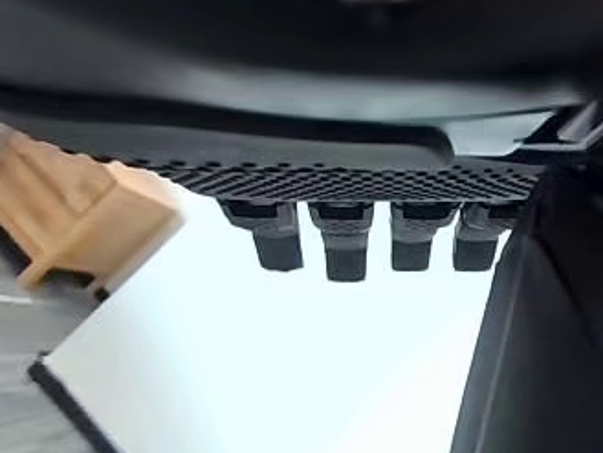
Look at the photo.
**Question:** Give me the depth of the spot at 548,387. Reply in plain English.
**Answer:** Looks like 5.9 centimetres.

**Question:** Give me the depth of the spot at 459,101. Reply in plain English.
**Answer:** Looks like 5.3 centimetres.

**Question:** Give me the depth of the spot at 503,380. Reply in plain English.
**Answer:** Looks like 6.5 centimetres.

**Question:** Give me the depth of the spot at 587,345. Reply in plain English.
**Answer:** Looks like 5.5 centimetres.

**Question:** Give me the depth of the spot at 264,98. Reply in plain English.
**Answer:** Looks like 5.7 centimetres.

